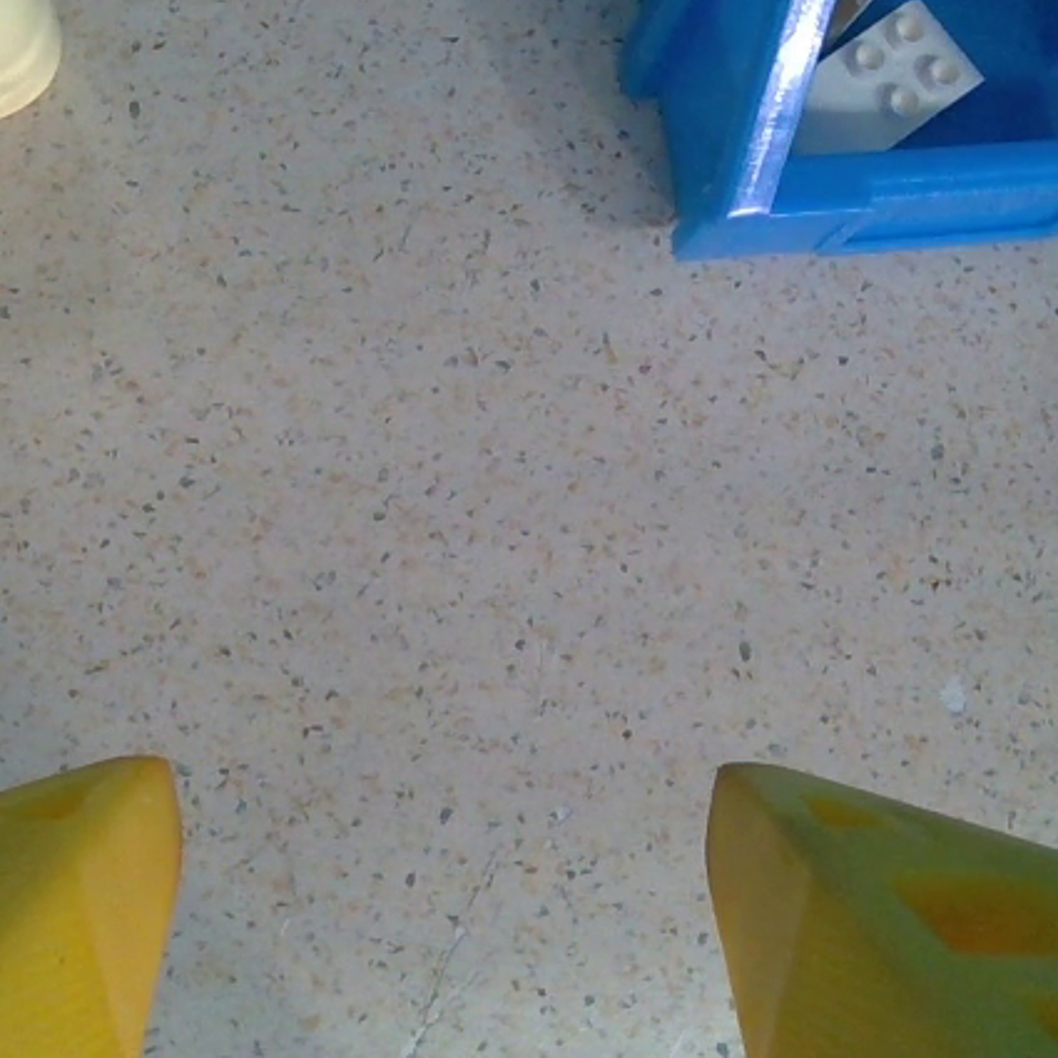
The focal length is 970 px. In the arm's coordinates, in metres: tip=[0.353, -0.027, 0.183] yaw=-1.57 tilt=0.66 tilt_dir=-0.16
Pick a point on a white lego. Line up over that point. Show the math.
White lego: at (902, 73)
Where the gripper would land: (364, 700)
Gap right in the image: about 0.150 m
Gap up in the image: about 0.177 m
Image right, in the arm's axes = (cos(yaw), sin(yaw)) = (cos(-1.57), sin(-1.57)) = (0.001, -1.000)
Image up, in the arm's axes = (-sin(yaw), cos(yaw)) = (1.000, 0.001)
Move = gap right * image right + gap up * image up = 0.150 * (0.001, -1.000) + 0.177 * (1.000, 0.001) = (0.177, -0.150) m
Goal = tip + move = (0.353, -0.027) + (0.177, -0.150) = (0.530, -0.177) m
Distance to move = sqrt(0.177^2 + (-0.150)^2) = 0.232 m
Lined up to begin with (within 0.02 m)? 0.232 >= 0.02, so no
